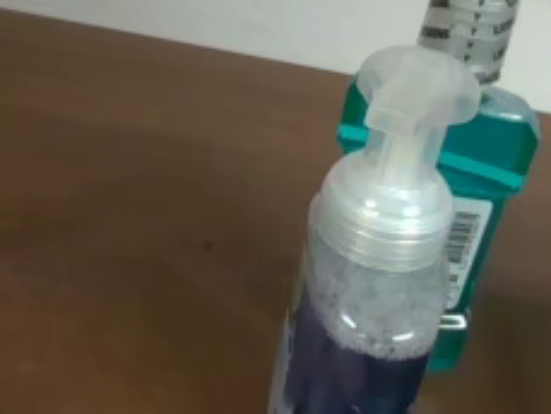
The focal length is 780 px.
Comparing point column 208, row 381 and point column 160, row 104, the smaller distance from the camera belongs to point column 208, row 381.
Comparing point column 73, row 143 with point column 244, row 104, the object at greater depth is point column 244, row 104.
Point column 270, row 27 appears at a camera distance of 608 millimeters.
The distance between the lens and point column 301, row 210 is 452 millimeters.
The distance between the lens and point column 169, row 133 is 502 millimeters.
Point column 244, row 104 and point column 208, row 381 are 262 millimeters apart.
